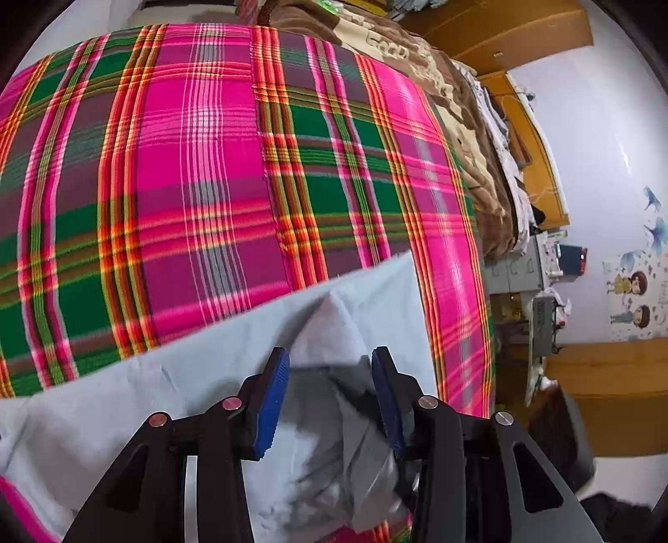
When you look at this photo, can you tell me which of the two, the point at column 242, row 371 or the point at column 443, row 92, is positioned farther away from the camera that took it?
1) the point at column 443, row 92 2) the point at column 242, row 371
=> 1
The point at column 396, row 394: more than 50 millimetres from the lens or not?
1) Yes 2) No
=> 1
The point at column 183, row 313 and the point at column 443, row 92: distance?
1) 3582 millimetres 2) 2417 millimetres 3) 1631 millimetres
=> 3
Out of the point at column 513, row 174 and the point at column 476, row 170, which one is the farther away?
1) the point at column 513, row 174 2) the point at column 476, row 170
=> 1
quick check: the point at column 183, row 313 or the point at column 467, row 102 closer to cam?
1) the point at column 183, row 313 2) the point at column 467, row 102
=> 1
